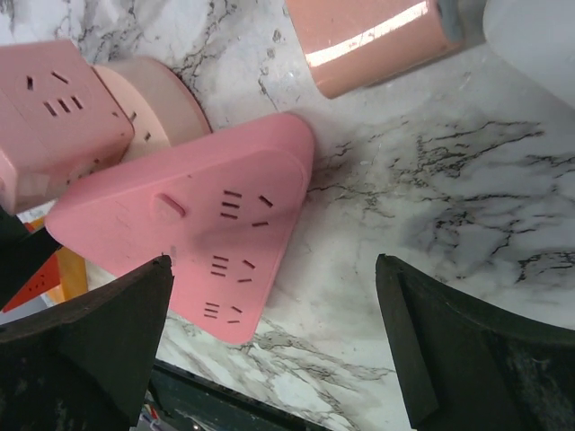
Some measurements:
Q1. Where is the pink power strip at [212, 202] located with respect to the camera? Answer as x, y, z in cm, with axes x right, y down, z forward.
A1. (-3.3, -0.7, 14.8)

